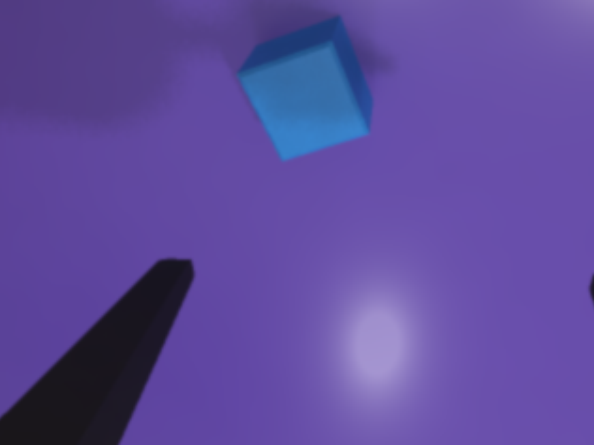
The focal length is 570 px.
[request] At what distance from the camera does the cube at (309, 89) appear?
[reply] 19.8 cm.
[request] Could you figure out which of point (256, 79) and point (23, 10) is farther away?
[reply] Point (23, 10).
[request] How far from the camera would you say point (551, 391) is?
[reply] 30.9 cm.
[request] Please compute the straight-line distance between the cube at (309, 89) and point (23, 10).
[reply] 11.4 cm.
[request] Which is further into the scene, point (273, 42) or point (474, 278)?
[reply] Point (474, 278).
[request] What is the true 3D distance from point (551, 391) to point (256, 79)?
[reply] 24.3 cm.
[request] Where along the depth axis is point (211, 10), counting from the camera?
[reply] 22.4 cm.
